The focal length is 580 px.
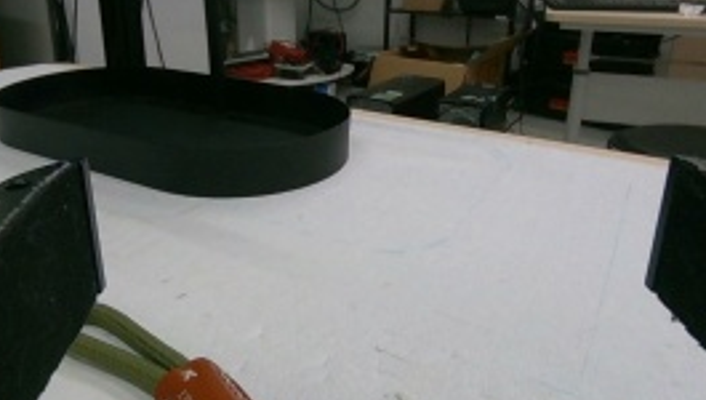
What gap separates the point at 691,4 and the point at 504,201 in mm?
1303

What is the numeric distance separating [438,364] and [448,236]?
96 millimetres

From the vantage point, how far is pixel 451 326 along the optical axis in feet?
0.726

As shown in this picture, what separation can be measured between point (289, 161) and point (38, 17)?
1.816 m

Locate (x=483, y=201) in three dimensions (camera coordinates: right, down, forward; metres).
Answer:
(0.073, 0.000, 0.334)

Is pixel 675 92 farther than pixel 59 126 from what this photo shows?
Yes

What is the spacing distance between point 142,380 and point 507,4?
302.5 centimetres

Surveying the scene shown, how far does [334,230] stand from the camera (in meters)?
0.292

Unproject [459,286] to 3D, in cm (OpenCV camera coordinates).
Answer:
(4.3, 3.5, 24.6)

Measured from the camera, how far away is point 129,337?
0.203 meters

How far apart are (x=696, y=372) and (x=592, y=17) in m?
1.251

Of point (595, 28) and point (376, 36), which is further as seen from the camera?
point (376, 36)

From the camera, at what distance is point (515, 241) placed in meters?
0.285

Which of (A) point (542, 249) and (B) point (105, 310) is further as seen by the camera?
(A) point (542, 249)

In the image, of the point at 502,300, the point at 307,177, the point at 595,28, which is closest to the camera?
the point at 502,300

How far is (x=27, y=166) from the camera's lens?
0.361 meters

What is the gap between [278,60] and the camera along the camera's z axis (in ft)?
9.592

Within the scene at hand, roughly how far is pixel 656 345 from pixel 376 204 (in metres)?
0.151

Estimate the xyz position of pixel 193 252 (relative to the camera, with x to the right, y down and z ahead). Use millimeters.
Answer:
(-75, 24, 268)

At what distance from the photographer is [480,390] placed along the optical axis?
190mm

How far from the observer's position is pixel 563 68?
2694mm

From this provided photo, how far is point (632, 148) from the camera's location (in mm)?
1055

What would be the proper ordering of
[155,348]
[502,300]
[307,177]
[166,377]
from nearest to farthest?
[166,377]
[155,348]
[502,300]
[307,177]
